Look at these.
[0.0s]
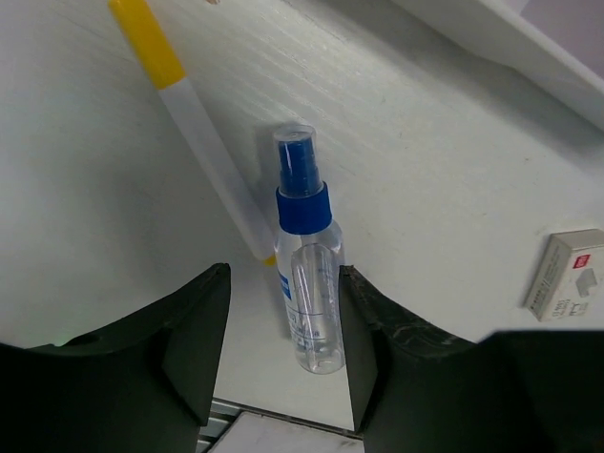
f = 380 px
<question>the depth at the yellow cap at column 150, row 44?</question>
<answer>13.0 cm</answer>
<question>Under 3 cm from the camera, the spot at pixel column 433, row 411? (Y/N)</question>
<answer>N</answer>
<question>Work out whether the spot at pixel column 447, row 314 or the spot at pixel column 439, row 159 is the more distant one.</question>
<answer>the spot at pixel column 447, row 314</answer>
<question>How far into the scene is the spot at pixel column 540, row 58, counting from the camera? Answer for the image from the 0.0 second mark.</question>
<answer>10.1 cm</answer>
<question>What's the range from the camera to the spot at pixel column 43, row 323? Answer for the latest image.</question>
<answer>19.6 cm</answer>
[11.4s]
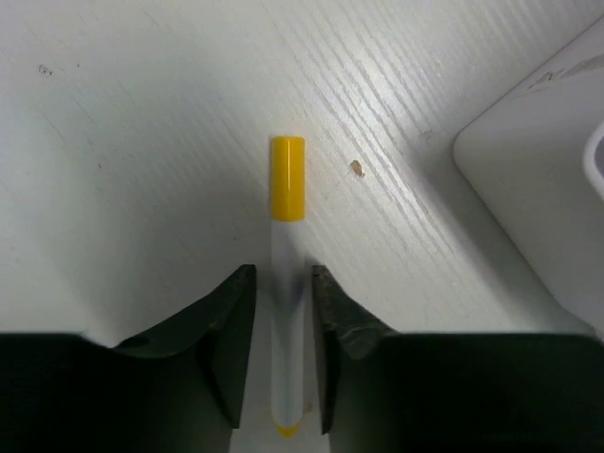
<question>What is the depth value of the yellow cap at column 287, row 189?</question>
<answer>13.6 cm</answer>
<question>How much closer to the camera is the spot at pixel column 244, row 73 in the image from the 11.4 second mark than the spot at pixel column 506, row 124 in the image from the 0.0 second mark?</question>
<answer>3.6 cm</answer>
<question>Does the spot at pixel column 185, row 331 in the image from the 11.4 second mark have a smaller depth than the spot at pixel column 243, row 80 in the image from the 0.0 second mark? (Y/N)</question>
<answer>Y</answer>
